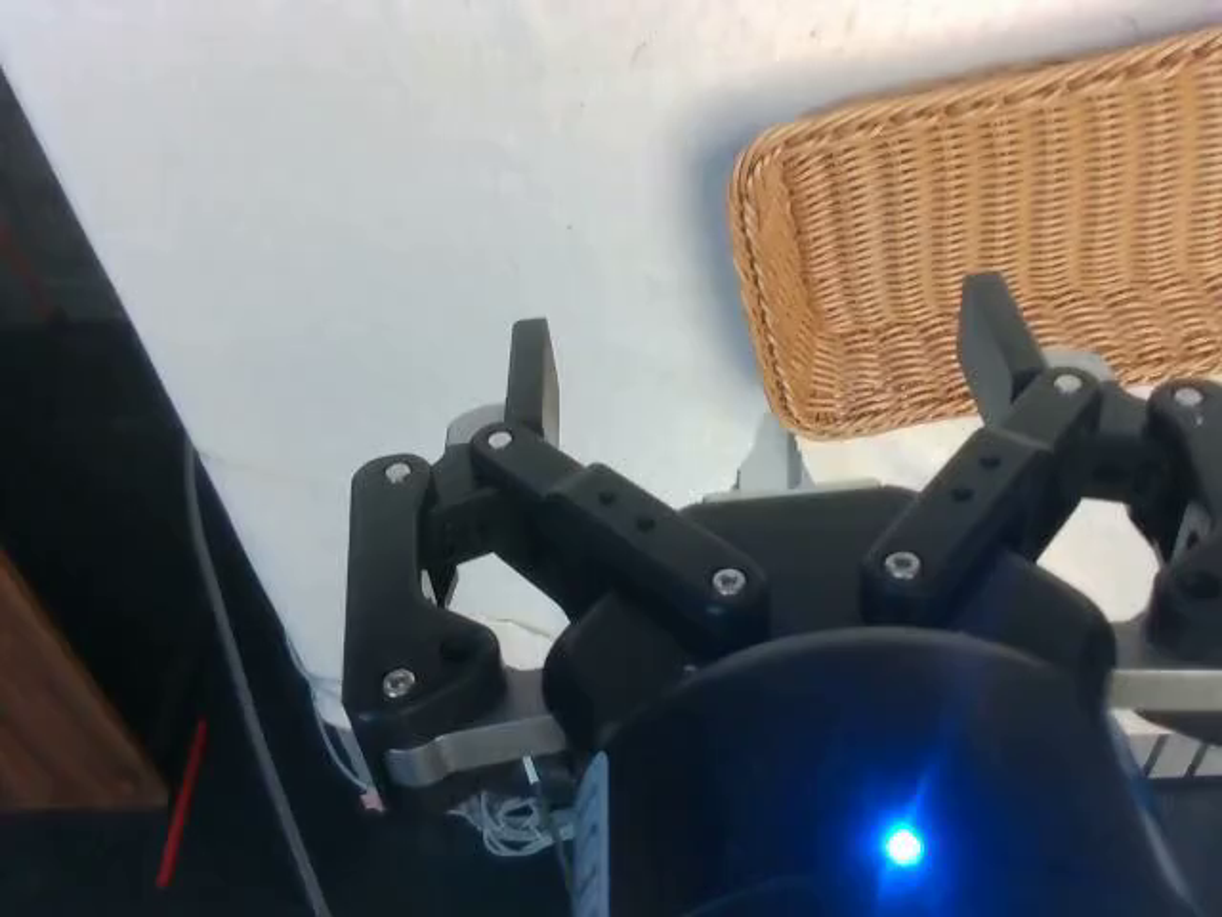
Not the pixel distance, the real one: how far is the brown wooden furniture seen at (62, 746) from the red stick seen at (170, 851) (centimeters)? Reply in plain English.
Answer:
About 16.2 cm apart.
